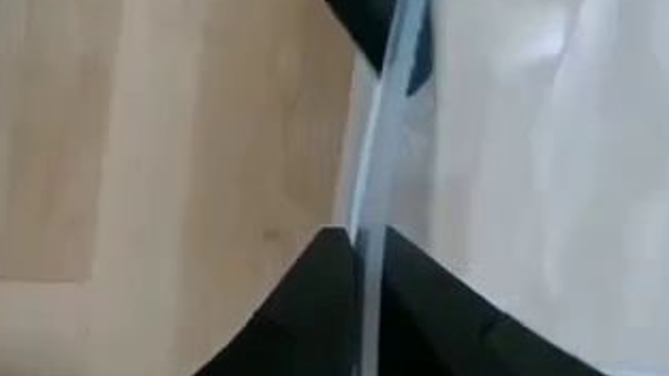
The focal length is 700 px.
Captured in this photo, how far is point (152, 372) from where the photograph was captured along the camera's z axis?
0.365 meters

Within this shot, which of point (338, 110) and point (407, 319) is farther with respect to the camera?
point (338, 110)

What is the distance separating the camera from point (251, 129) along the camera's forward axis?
394mm

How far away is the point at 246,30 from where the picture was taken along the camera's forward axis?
1.285ft

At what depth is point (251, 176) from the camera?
39.4cm

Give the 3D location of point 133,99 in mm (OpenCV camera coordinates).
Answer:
(-106, -47, 357)

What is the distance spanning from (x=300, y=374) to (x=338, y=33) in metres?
0.379

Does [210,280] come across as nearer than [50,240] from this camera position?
No

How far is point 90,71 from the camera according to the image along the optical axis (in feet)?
1.134

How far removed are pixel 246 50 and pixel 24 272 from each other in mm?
168

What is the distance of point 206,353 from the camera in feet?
1.250

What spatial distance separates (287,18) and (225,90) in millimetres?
61

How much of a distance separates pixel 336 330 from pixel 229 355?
1.2 centimetres

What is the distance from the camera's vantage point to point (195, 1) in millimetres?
375

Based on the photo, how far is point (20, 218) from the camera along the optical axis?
329 millimetres

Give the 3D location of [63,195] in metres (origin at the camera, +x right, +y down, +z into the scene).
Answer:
(-0.136, 0.004, 0.340)

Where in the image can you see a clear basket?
(601, 131)
